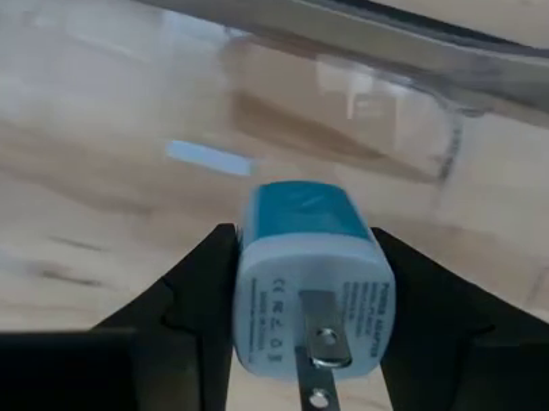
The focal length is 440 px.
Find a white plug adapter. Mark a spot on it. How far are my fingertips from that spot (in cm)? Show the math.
Where the fingertips would meet: at (302, 245), depth ≈ 10.9 cm
White plug adapter: at (311, 254), depth ≈ 7.7 cm
Forward = object depth - fingertip depth = 7.7 - 10.9 = -3.2 cm
Right of the fingertips ≈ -0.1 cm
Down from the fingertips ≈ -0.4 cm
Total distance = sqrt(forward^2 + right^2 + down^2) = sqrt((-3.2)^2 + (-0.1)^2 + (-0.4)^2) = 3.2 cm
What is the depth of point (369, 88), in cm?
20.1
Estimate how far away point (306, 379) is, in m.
0.071
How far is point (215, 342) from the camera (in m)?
0.072
